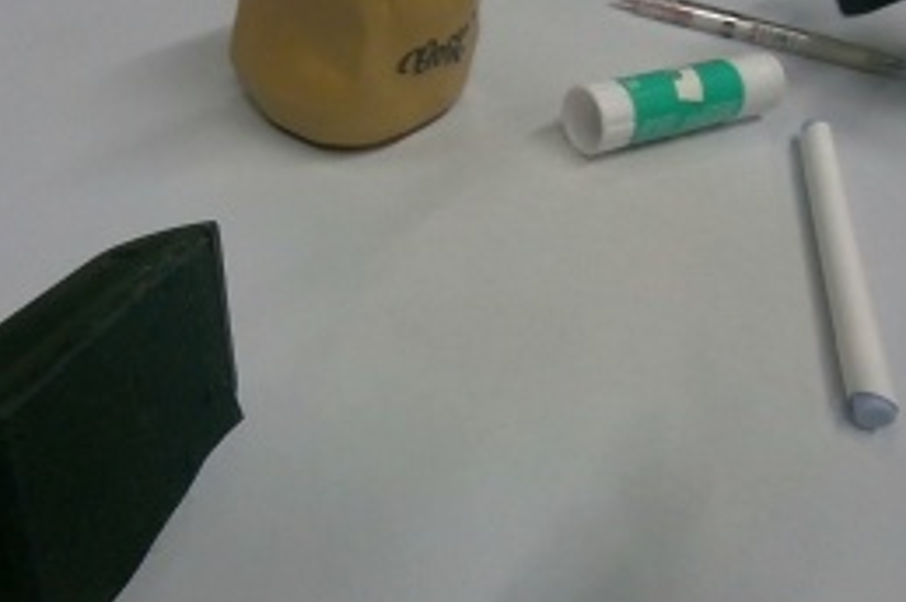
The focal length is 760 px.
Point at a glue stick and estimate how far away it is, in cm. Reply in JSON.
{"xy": [638, 110], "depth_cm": 27.0}
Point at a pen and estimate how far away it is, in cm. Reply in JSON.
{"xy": [648, 5], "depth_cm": 37.8}
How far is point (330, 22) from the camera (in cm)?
22.4
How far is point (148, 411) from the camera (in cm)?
7.2
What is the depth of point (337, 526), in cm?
16.0
